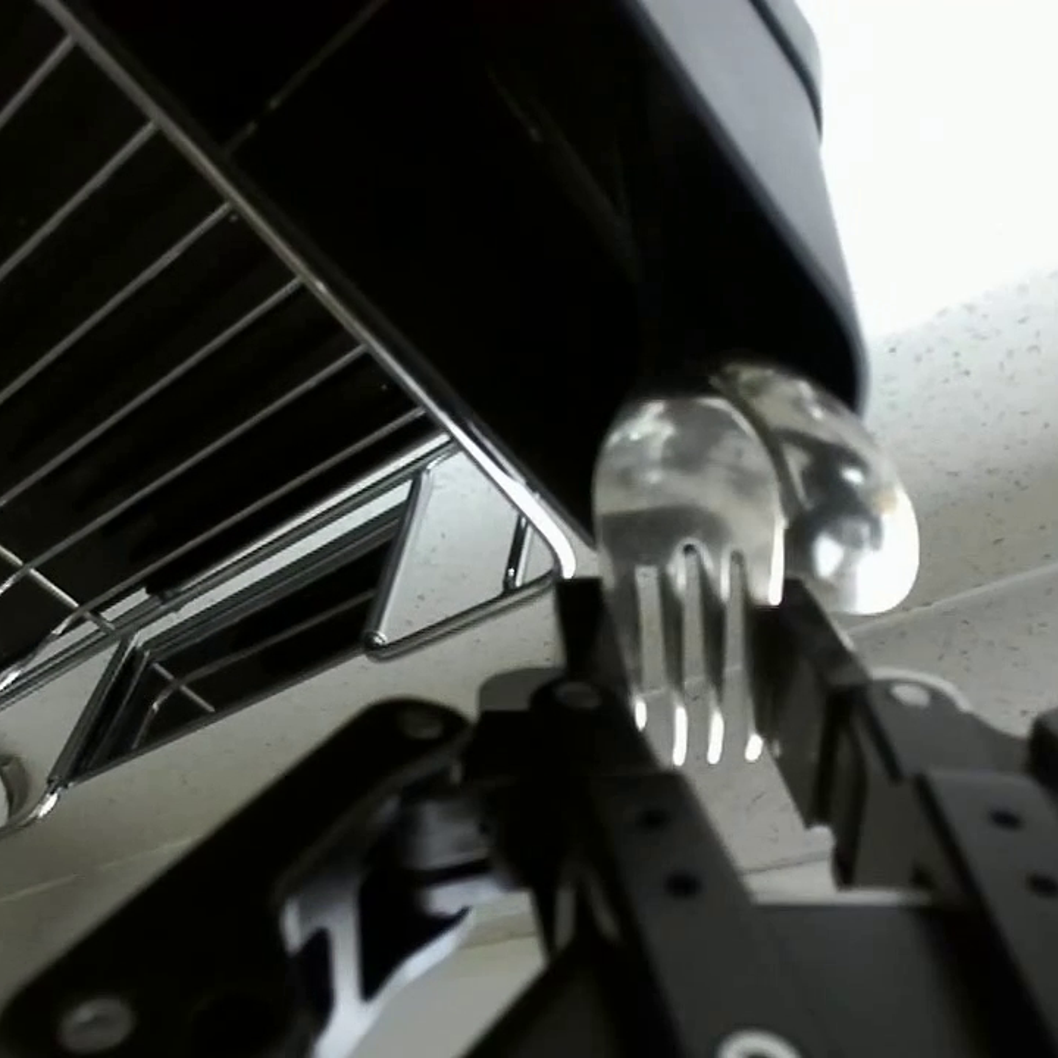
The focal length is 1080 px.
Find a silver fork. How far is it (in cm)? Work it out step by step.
Pixel: (750, 497)
Endpoints: (606, 596), (912, 517)
Size in the image = √((912 − 606)² + (596 − 517)²) = 316 px
True size ≈ 4.7 cm
Distance = focal length × true size / size in the image = 1080 × 4.7 / 316 = 16.1 cm
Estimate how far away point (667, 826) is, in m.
0.10
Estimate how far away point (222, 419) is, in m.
0.33
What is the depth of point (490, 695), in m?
0.14
